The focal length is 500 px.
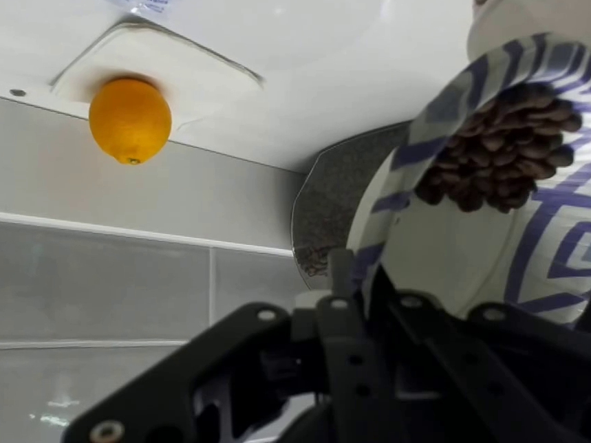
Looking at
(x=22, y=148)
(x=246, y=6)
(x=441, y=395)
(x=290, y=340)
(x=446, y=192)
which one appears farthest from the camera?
(x=22, y=148)

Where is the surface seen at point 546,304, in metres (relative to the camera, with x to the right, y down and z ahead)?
(0.094, 0.031, 0.197)

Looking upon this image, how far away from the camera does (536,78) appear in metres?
0.14

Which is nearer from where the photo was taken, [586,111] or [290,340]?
[290,340]

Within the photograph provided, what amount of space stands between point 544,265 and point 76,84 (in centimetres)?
34.8

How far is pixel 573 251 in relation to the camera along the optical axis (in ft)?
0.63

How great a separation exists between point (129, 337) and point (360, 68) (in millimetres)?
306

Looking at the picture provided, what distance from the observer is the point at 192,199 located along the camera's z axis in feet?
1.68

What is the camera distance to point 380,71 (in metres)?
0.41

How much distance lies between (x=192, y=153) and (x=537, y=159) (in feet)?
1.32

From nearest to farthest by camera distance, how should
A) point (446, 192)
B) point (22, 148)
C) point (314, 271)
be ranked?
point (446, 192) → point (22, 148) → point (314, 271)

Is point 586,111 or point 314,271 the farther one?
point 314,271

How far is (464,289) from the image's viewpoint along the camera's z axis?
0.642 ft

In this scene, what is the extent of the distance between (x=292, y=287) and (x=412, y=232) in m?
0.43

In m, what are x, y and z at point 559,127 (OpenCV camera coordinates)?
(0.080, -0.029, 0.160)

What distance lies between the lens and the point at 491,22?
0.557 ft

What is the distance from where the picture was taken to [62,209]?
1.373 feet

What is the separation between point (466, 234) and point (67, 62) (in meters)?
0.31

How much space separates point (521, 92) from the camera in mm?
147

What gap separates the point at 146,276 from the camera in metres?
0.47

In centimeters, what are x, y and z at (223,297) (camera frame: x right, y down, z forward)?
(-7.6, 8.1, 53.1)

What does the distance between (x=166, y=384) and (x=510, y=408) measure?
6.0cm

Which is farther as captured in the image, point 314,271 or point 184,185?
point 314,271
